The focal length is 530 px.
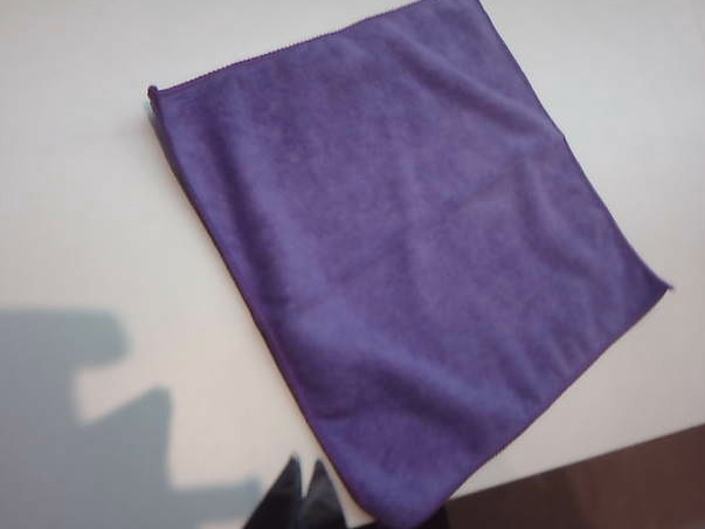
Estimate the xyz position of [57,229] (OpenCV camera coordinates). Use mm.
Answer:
(-159, -19, 289)

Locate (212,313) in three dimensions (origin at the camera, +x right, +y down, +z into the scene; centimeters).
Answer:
(-8.1, 2.8, 30.7)

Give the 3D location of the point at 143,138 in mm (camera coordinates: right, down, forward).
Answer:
(-124, -75, 318)

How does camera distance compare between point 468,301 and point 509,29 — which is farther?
point 509,29

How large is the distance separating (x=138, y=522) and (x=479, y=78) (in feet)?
1.250

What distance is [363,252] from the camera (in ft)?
1.118

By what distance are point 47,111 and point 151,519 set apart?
22.9cm

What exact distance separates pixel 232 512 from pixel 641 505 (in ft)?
0.979

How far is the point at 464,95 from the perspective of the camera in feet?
1.355

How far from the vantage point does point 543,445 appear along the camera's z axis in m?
0.364

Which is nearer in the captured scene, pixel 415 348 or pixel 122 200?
pixel 122 200

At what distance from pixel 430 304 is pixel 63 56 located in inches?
10.64

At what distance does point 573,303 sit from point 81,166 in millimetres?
345

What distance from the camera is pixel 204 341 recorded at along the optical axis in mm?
301

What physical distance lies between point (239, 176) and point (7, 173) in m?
0.122

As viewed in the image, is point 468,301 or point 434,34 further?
point 434,34

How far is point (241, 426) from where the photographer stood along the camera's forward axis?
0.976 ft

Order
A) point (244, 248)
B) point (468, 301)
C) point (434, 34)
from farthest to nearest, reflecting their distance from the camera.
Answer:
1. point (434, 34)
2. point (468, 301)
3. point (244, 248)

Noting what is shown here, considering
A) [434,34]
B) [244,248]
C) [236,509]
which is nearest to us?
[236,509]

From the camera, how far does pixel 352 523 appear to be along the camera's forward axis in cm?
30.6

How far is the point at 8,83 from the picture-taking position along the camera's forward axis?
0.982ft

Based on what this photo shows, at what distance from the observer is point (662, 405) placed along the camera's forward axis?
1.346ft

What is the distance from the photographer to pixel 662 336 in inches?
16.84
